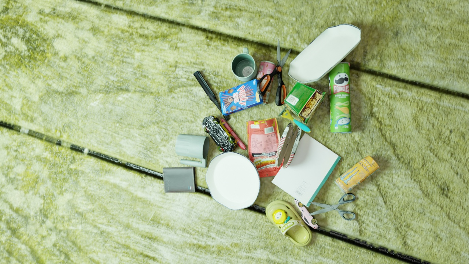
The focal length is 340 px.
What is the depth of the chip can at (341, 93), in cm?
113.2
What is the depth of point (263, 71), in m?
1.151
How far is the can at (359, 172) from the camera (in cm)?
112.6
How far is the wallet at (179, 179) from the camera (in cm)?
124.7
